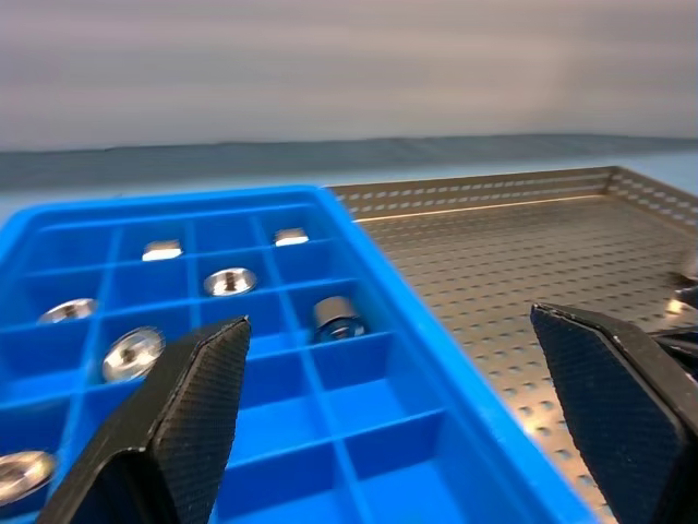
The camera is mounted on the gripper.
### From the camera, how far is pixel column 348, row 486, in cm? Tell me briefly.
Close to 16.0 centimetres.

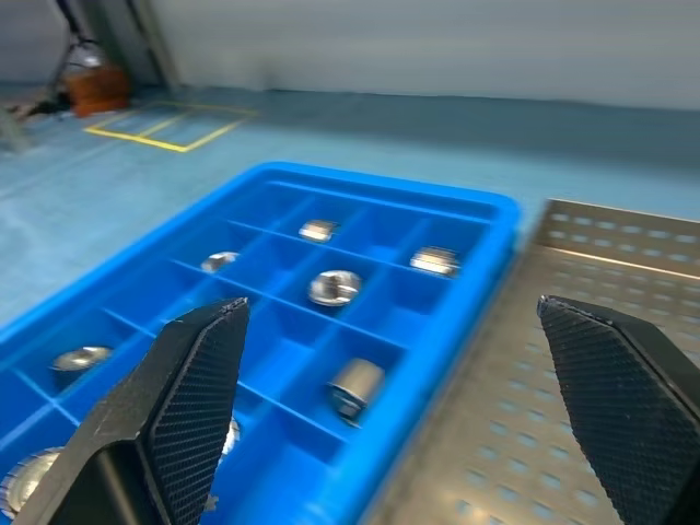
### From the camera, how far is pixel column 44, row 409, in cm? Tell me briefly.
Close to 23.1 centimetres.

